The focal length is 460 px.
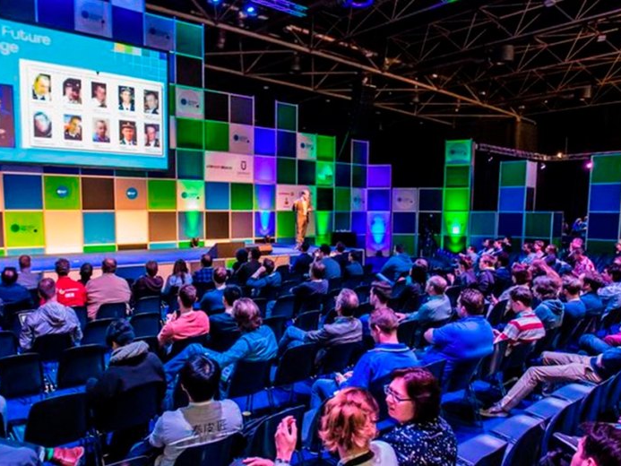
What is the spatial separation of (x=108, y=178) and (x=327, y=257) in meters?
5.63

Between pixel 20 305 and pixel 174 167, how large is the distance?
6221 millimetres

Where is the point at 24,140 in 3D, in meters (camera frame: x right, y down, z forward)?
(-4.91, -1.59, 8.03)

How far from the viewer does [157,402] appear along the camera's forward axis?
305 cm

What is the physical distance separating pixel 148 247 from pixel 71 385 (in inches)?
296

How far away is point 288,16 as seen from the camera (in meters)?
11.0

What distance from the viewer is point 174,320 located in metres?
4.24

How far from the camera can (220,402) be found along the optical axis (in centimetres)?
246

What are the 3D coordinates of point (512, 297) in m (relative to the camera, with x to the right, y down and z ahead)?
(1.88, 0.60, 4.23)

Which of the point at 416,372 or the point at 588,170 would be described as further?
the point at 588,170

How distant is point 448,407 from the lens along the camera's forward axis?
4.18 m

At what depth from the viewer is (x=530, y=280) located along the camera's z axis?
6062mm

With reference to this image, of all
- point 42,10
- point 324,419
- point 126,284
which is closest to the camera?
point 324,419

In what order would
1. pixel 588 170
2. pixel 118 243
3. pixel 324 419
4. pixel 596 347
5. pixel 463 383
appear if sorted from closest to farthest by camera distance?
pixel 324 419 → pixel 463 383 → pixel 596 347 → pixel 118 243 → pixel 588 170

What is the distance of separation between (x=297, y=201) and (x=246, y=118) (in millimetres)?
2711

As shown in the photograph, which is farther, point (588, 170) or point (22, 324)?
point (588, 170)

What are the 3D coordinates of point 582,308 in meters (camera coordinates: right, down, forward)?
(2.86, 0.79, 4.76)

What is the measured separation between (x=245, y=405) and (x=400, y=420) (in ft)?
7.56

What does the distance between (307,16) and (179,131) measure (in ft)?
13.5

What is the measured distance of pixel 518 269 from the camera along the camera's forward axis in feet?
18.4

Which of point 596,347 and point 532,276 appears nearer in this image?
point 596,347

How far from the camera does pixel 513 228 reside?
48.3 ft

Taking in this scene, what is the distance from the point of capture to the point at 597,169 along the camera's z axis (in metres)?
12.3
